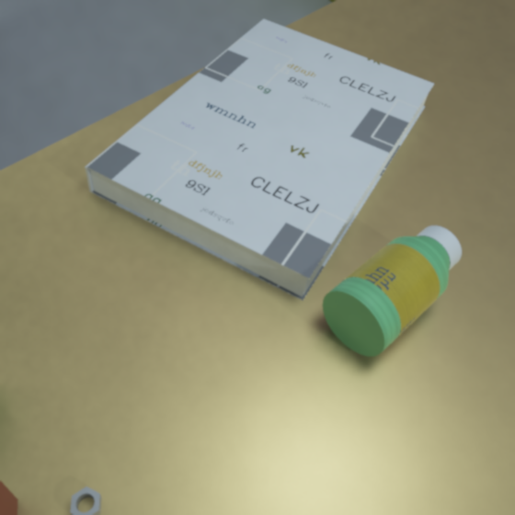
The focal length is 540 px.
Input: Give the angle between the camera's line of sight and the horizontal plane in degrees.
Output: 51
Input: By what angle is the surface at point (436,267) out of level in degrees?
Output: 34
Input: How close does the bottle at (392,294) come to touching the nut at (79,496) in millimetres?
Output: 156
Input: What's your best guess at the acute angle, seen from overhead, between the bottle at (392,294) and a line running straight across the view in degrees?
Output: 44
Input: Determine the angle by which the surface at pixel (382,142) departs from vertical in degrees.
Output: 90
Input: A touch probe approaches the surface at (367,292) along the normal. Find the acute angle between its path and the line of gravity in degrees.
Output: 5
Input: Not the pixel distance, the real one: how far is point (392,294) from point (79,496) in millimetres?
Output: 189
